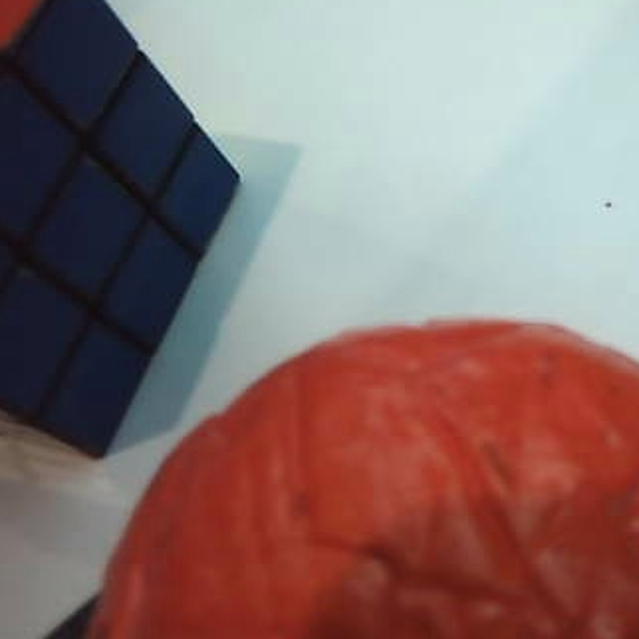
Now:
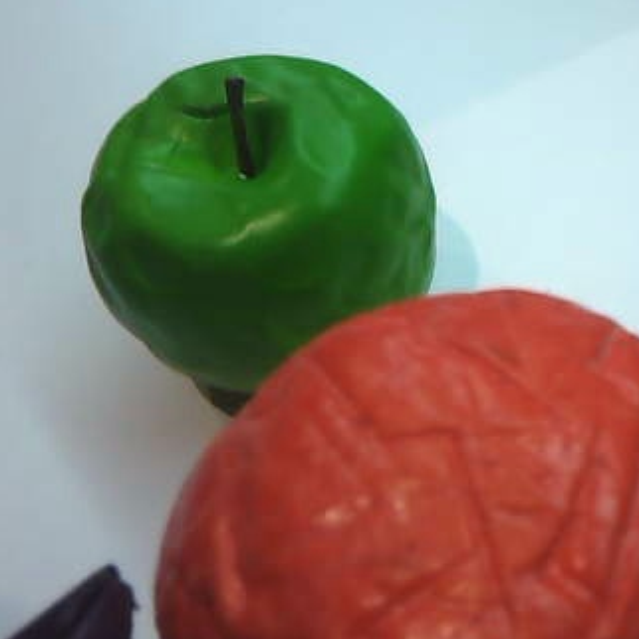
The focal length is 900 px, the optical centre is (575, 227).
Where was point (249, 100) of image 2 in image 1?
out of view
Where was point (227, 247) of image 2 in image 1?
out of view
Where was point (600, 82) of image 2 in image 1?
out of view
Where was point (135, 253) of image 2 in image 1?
out of view
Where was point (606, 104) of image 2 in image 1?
out of view
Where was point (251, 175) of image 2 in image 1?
out of view
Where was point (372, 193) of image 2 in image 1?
out of view
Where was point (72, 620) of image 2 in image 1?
on the gripper
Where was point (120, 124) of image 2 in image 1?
out of view
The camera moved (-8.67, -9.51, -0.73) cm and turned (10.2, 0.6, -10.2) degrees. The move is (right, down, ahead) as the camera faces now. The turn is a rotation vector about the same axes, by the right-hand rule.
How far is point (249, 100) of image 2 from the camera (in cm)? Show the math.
In image 1: out of view, so can't triangulate
Depth ≈ 20.6 cm
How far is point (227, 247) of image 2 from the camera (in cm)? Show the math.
In image 1: out of view, so can't triangulate
Depth ≈ 18.4 cm
